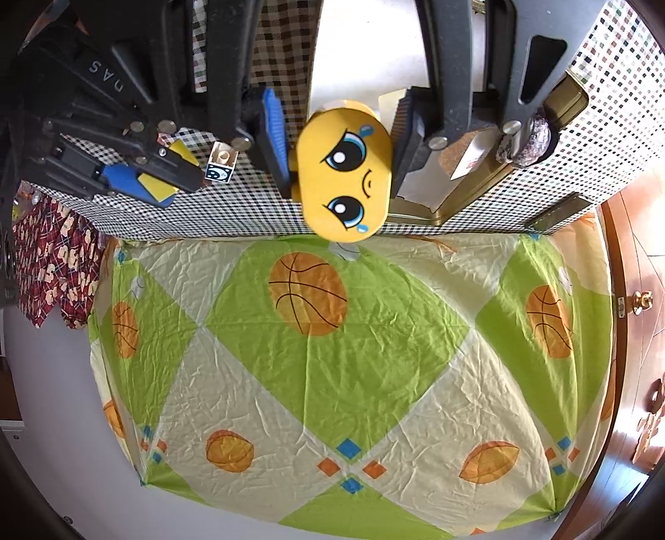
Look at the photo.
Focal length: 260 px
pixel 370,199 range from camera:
10.4 cm.
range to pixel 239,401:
42.6 cm.
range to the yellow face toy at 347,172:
9.7 cm.
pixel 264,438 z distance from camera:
39.9 cm.
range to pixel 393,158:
9.2 cm.
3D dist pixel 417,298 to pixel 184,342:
50.3 cm.
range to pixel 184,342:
46.9 cm.
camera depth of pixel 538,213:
36.8 cm.
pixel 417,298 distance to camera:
44.8 cm.
